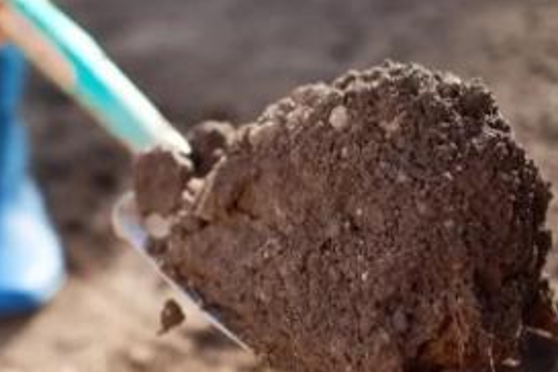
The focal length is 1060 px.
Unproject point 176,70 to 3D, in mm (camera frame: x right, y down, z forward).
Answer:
(-298, -337, 3074)

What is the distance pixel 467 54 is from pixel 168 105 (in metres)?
0.84

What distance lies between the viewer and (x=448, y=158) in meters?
1.40

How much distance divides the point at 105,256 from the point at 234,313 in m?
1.00

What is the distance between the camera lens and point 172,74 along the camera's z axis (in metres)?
3.06

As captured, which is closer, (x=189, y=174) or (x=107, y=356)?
(x=189, y=174)

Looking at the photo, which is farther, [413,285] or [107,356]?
[107,356]

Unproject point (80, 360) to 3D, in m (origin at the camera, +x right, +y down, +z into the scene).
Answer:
(-0.42, 0.37, 2.20)

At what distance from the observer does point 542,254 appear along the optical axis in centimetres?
148

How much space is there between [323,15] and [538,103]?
0.81 m

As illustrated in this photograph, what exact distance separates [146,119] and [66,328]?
768 millimetres

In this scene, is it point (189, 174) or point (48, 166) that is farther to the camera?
point (48, 166)

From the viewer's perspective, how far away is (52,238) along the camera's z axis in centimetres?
244

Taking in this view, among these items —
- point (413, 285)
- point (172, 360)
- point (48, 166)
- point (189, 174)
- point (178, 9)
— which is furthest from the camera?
point (178, 9)

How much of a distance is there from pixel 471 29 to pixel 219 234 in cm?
172

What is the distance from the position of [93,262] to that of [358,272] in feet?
3.90

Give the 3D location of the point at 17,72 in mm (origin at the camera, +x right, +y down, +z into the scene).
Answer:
(-612, -266, 2435)

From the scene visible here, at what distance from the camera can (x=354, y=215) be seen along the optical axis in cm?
145

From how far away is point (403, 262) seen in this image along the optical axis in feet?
4.59

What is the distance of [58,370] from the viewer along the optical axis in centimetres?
218

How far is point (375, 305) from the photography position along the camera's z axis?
4.63 ft

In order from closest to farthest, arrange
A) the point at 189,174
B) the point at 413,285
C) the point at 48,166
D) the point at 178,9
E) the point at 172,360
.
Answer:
1. the point at 413,285
2. the point at 189,174
3. the point at 172,360
4. the point at 48,166
5. the point at 178,9

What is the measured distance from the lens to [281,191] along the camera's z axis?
1517mm
